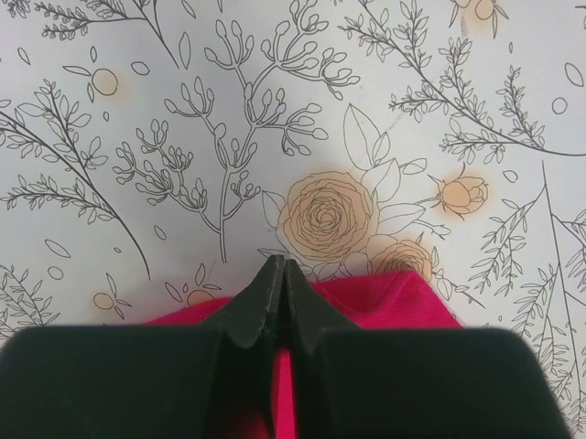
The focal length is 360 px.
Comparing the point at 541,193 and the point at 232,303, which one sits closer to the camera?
the point at 232,303

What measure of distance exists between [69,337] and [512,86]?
0.516 feet

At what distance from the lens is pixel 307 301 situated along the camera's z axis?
9.6 centimetres

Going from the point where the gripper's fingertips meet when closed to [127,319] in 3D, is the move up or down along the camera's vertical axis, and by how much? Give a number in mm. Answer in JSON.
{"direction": "down", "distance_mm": 25}

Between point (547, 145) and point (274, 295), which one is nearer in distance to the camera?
point (274, 295)

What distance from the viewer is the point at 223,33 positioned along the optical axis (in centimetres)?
12.3

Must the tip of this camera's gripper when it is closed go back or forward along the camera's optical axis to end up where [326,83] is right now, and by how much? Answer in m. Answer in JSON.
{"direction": "back", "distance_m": 0.019}

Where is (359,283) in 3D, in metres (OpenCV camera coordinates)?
(0.031, 0.026, 0.154)

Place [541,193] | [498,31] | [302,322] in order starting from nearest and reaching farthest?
[302,322]
[498,31]
[541,193]

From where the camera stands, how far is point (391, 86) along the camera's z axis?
13.1 cm

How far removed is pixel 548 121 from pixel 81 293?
202 millimetres

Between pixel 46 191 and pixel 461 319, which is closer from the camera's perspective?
pixel 46 191

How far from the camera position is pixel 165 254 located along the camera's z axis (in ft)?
0.487

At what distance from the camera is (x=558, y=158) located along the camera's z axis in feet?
0.467

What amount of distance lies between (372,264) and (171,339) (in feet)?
0.427

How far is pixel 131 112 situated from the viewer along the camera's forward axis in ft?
0.428

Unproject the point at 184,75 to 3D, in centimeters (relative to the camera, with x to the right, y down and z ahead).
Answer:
(-3.6, -5.3, 12.7)

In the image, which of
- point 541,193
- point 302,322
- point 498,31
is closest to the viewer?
point 302,322

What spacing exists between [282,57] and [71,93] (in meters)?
0.077

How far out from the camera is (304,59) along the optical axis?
0.127 meters

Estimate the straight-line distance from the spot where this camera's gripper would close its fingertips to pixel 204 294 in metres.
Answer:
0.037

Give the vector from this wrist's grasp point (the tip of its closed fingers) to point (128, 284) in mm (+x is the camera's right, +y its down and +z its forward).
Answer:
(-66, 8, 3)

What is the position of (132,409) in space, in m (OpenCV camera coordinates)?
(-0.013, 0.015, 0.029)

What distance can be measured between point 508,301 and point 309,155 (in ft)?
0.374

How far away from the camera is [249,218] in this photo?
145mm

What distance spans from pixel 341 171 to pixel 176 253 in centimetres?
7.5

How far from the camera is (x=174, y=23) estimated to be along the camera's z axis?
4.80 inches
